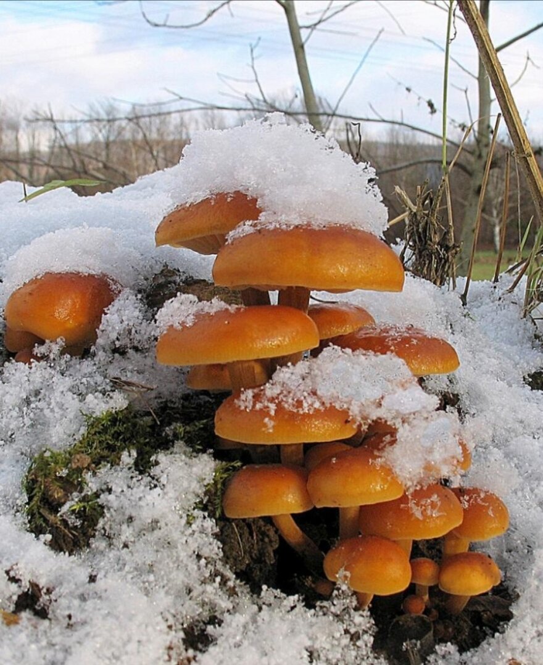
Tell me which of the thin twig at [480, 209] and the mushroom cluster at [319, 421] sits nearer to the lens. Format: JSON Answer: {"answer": "mushroom cluster"}
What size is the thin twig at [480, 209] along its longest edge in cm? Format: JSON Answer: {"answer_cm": 7.7}
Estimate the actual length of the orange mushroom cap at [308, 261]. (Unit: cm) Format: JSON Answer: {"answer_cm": 4.6}
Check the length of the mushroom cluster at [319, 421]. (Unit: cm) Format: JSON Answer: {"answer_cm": 12.1}
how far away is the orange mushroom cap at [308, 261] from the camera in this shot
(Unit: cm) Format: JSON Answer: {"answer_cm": 19.9}
